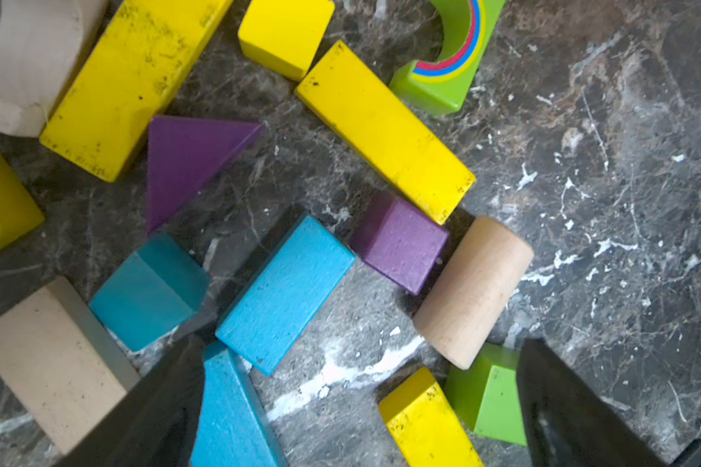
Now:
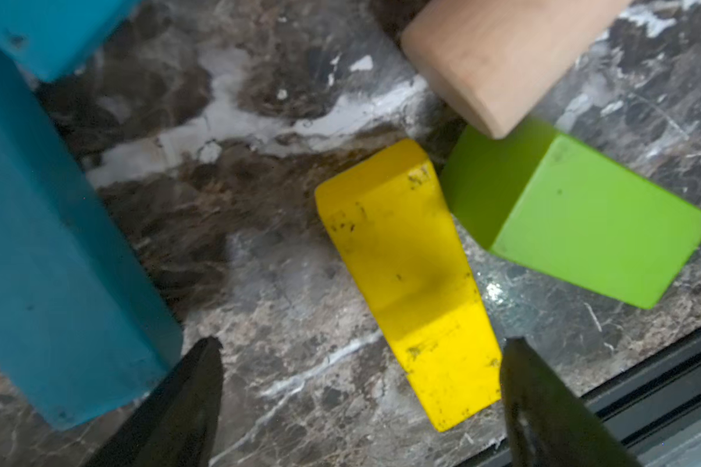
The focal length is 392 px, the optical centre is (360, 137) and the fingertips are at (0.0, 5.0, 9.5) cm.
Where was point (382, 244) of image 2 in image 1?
[419, 435]
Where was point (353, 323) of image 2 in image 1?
out of view
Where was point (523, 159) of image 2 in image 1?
[480, 378]
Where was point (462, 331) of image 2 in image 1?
out of view
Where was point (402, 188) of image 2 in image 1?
[425, 400]
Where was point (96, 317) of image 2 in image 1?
out of view
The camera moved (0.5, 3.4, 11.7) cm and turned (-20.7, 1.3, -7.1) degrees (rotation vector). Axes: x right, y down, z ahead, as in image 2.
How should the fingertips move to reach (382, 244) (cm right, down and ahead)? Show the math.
Match in image 1: (419, 435)
Lens distortion: small, but non-square pixels can throw off triangulation
Depth ≈ 9.8 cm
Right of the camera ≈ 0.6 cm
Down from the camera ≈ 2.5 cm
From the fingertips = (right, down, depth) - fingertips = (0.6, 2.5, 9.8) - (0.0, 5.0, 9.5) = (0.6, -2.5, 0.3) cm
Between the fingers? no
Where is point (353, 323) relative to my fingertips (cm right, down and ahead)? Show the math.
Match in image 1: out of view, so can't triangulate
Depth ≈ 12.4 cm
Right of the camera ≈ -0.2 cm
Down from the camera ≈ 5.5 cm
From the fingertips = (right, down, depth) - fingertips = (-0.2, 5.5, 12.4) - (0.0, 5.0, 9.5) = (-0.2, 0.5, 2.9) cm
Between the fingers? no
